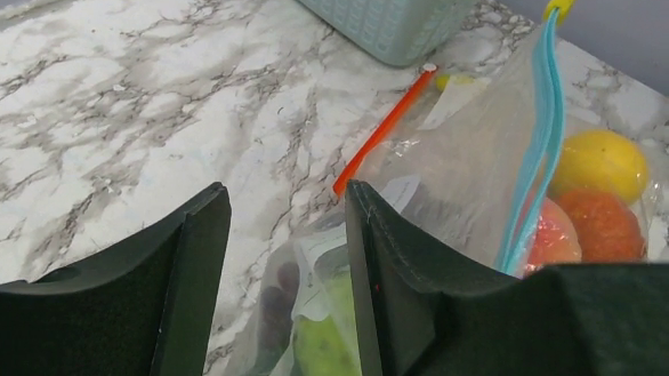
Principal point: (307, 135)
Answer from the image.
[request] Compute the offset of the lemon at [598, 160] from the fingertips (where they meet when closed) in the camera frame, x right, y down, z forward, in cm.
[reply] [26.6, 0.4, 24.6]
